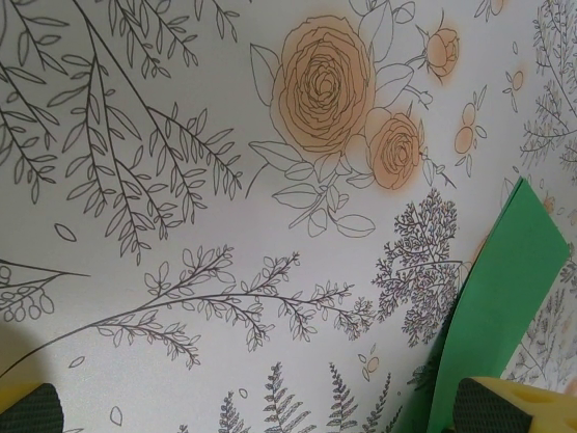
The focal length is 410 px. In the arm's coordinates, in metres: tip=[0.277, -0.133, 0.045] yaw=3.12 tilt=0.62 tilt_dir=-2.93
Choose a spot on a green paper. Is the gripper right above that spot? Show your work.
Green paper: at (522, 256)
Spot straight below the gripper: (192, 339)
Offset right in the picture: about 0.205 m
Offset up in the picture: about -0.016 m (measured parallel to the ground, though from here the point appears above the landing spot)
Picture right, in the arm's axes = (cos(yaw), sin(yaw)) = (cos(3.12), sin(3.12)) = (-1.000, 0.022)
Picture up, in the arm's axes = (-sin(yaw), cos(yaw)) = (-0.022, -1.000)
Move = offset right * picture right + offset up * picture up = 0.205 * (-1.000, 0.022) + (-0.016) * (-0.022, -1.000) = (-0.205, 0.021) m
New position = tip + move = (0.277, -0.133) + (-0.205, 0.021) = (0.072, -0.112) m
Distance to move = sqrt((-0.205)^2 + 0.021^2) = 0.206 m
Lined up (within 0.02 m)? 0.206 >= 0.02, so no
